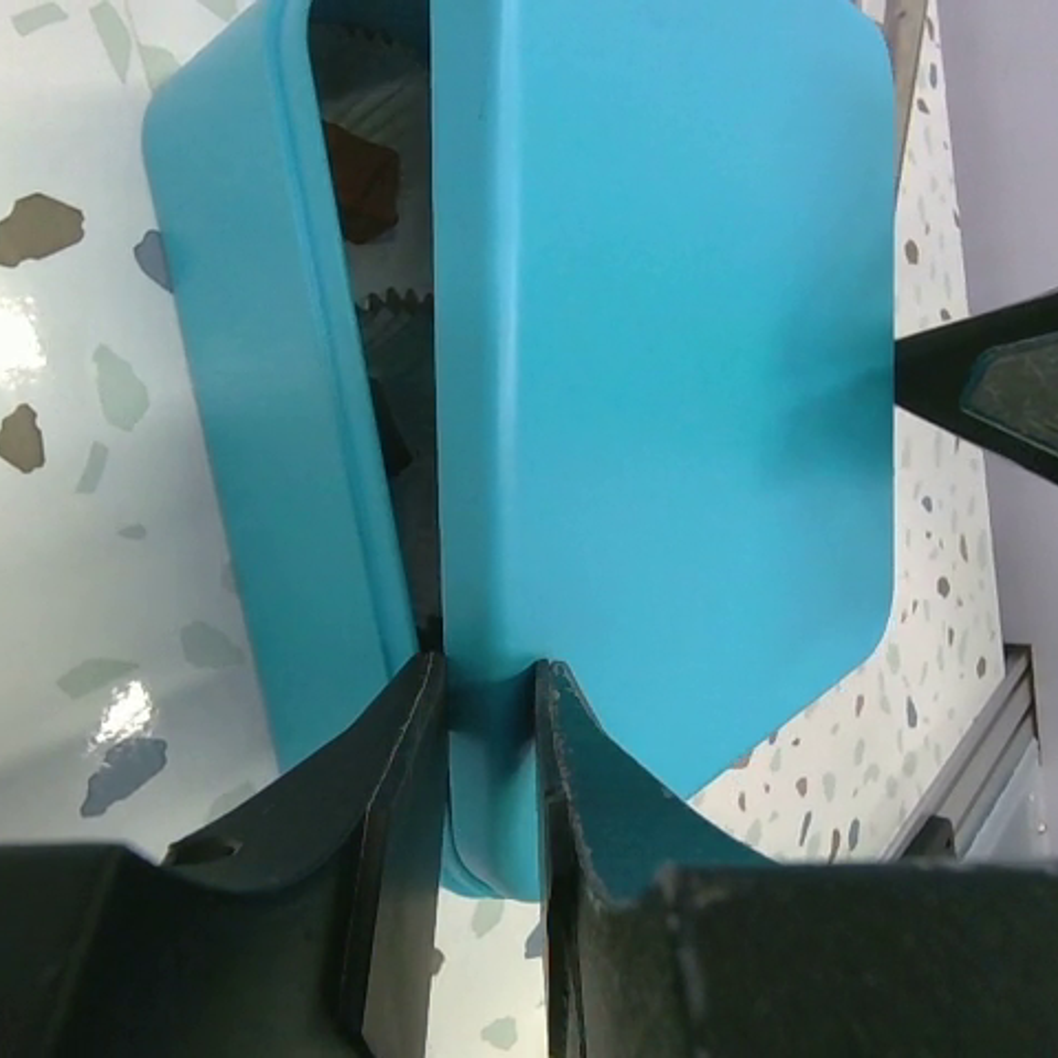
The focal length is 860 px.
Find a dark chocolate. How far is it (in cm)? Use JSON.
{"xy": [355, 175], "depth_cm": 20.0}
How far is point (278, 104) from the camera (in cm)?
14.2
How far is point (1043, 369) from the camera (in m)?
0.181
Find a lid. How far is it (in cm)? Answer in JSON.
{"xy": [655, 378], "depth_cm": 16.5}
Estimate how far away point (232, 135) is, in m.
0.152
